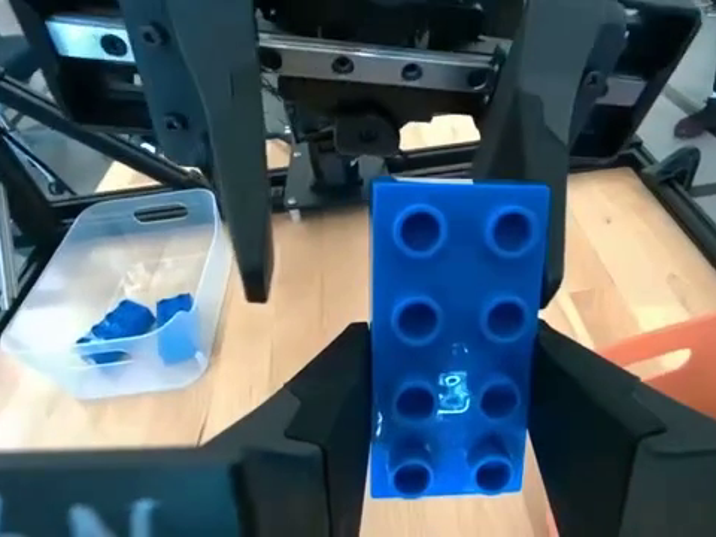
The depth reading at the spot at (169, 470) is 1.4 in.
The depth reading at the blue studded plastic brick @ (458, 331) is 3.5 in.
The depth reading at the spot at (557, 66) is 4.1 in.
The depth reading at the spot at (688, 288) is 16.4 in.
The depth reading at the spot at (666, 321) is 15.6 in.
